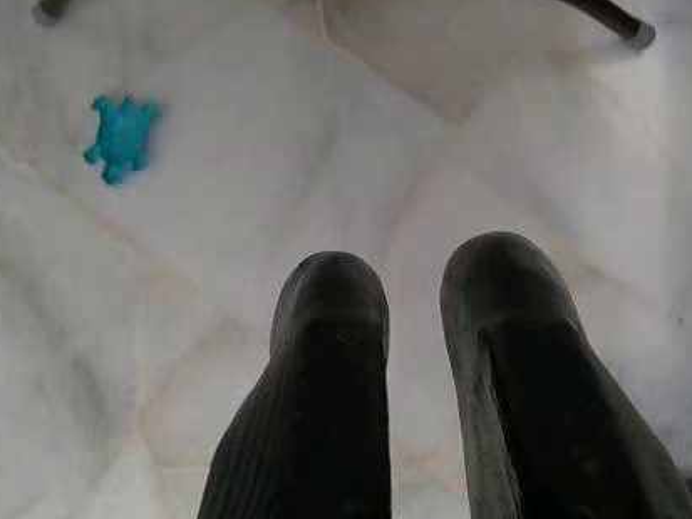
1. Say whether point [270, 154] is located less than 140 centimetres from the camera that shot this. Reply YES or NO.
YES
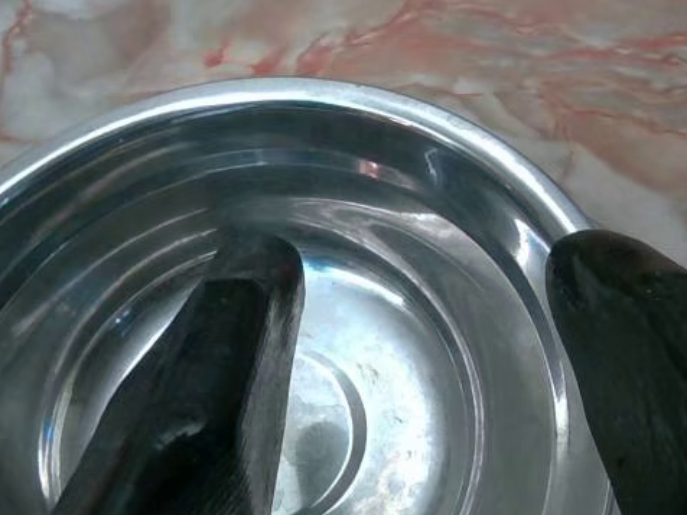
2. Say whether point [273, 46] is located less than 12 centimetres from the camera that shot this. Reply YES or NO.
NO
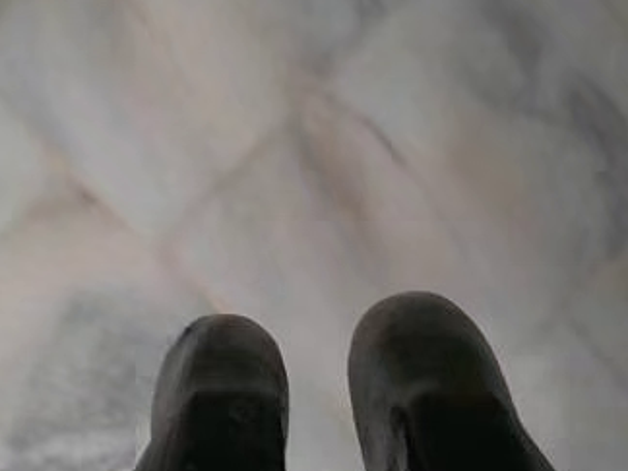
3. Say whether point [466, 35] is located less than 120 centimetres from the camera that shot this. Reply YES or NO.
YES
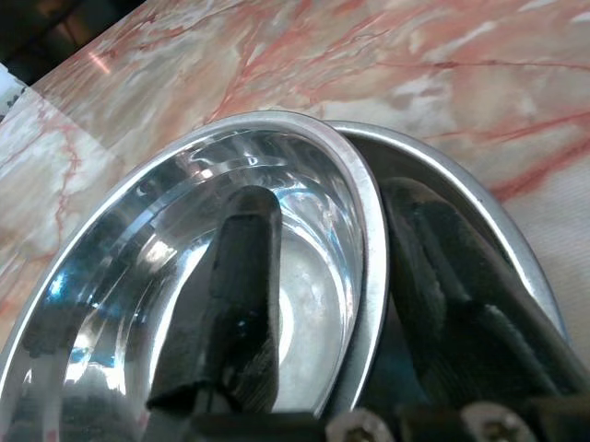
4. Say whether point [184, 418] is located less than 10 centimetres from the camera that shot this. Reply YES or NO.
YES
